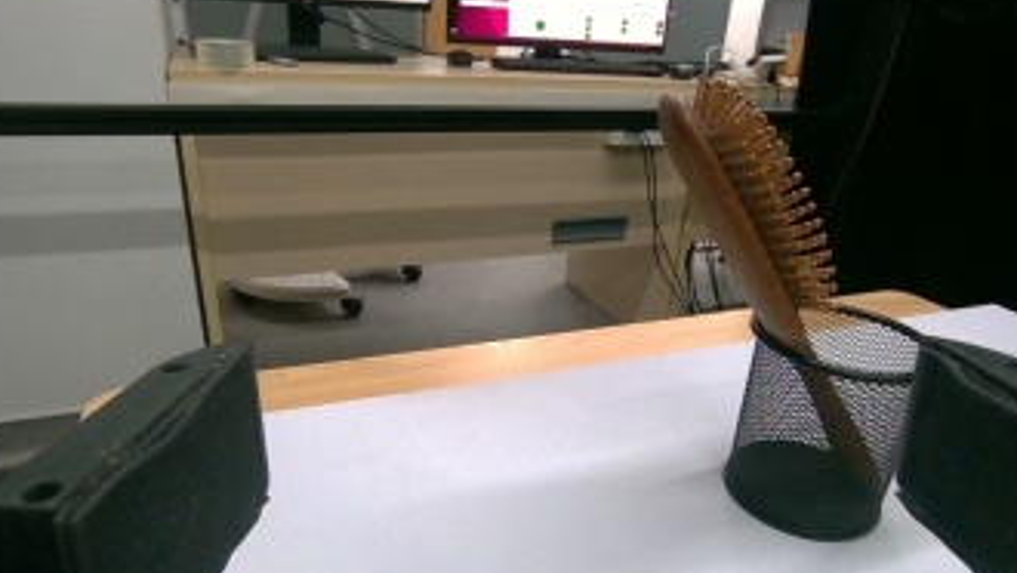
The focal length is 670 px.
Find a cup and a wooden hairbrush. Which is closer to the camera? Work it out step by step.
Cup: at (824, 408), depth ≈ 31.1 cm
Wooden hairbrush: at (728, 152), depth ≈ 27.9 cm
Depths: 27.9 < 31.1
Closer: wooden hairbrush
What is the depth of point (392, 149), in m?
1.416
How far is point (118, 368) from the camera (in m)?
1.357
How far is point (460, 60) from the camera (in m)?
1.640
